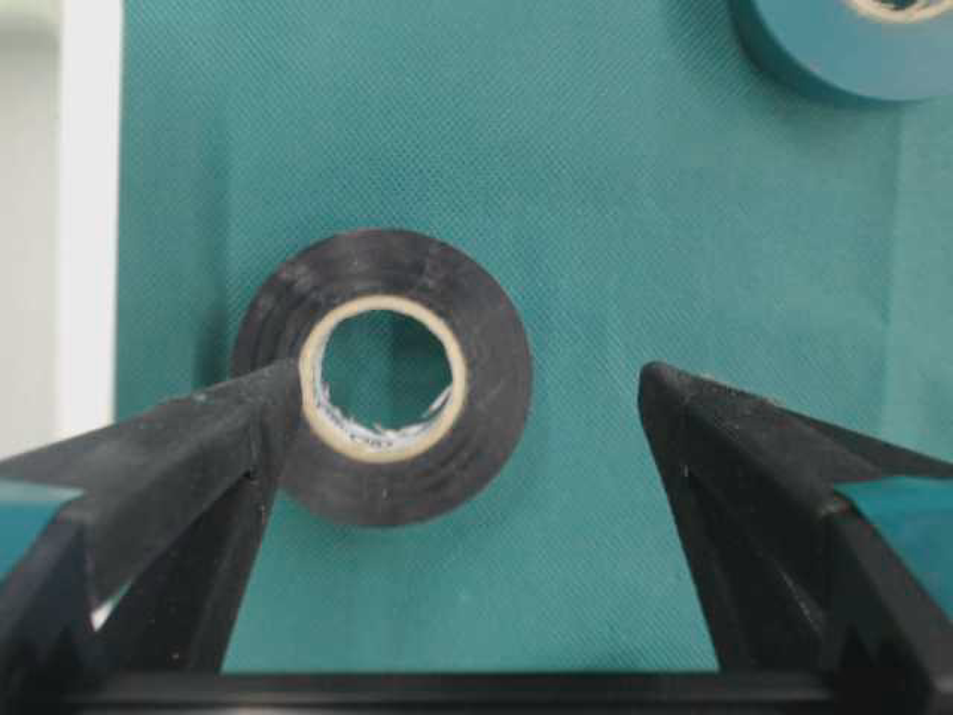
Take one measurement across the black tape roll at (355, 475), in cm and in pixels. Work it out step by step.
True size ≈ 6.6 cm
Opposite edges: (326, 239), (450, 508)
Size in the image = sqrt((450 - 326)^2 + (508 - 239)^2) = 296 px
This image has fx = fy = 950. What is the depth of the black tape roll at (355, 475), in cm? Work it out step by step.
Distance from the camera = focal length * true size / size in the image = 950 * 6.6 / 296 = 21.2 cm
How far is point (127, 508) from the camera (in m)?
0.098
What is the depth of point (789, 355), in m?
0.231
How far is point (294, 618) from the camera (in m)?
0.235
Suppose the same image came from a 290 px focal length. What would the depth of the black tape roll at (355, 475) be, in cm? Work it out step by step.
Distance from the camera = focal length * true size / size in the image = 290 * 6.6 / 296 = 6.5 cm
